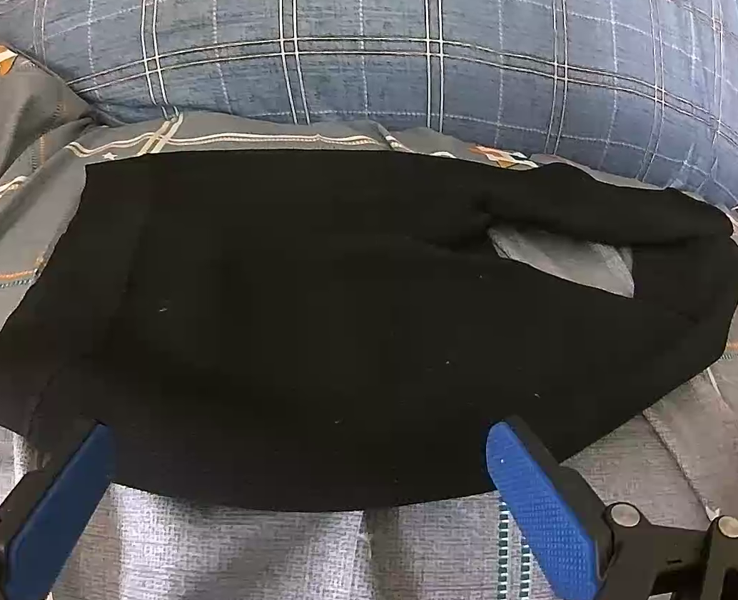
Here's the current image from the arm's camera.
> Please tell me the depth of the grey patterned bedspread seen at x=252, y=598 as seen from the camera.
13.2 centimeters
> i need the depth for the spot at x=346, y=164
29.3 centimeters
> Quick one: the black knit pants seen at x=323, y=326 or the spot at x=193, y=117, which is farther out from the camera?
the spot at x=193, y=117
> The spot at x=296, y=128 is how far from the black knit pants seen at x=323, y=326?
28.6 centimeters
> In terms of distance to the camera, which is greater: the spot at x=412, y=471 or the spot at x=81, y=1?
the spot at x=81, y=1
> Depth comparison between the spot at x=296, y=128 and the spot at x=71, y=580: which is farther?
the spot at x=296, y=128
